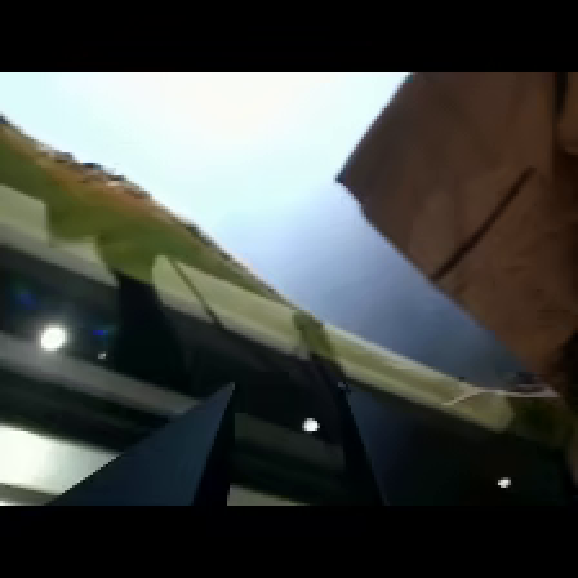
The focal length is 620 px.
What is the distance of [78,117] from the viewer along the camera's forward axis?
19.2 cm

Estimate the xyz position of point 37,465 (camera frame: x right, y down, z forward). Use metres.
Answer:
(-0.085, 0.061, 0.226)

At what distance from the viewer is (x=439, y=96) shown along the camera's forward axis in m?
0.207

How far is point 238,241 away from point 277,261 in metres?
0.016

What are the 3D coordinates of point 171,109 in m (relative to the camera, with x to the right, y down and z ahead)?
(-0.031, -0.060, 0.196)

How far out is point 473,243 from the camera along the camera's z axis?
0.230 m

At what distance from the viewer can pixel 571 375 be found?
0.267 meters

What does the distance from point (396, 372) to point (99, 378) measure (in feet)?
0.383

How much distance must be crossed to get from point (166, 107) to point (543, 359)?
0.184 meters

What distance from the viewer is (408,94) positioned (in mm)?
205

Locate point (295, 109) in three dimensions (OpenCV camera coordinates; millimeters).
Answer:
(8, -62, 202)

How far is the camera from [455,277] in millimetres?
236

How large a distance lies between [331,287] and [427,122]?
6.7cm

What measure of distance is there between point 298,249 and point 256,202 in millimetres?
23

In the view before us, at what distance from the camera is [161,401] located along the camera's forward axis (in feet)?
0.735

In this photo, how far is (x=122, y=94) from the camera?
0.629 ft

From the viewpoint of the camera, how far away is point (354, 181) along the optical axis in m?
0.215

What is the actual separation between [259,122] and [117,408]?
11.2 centimetres
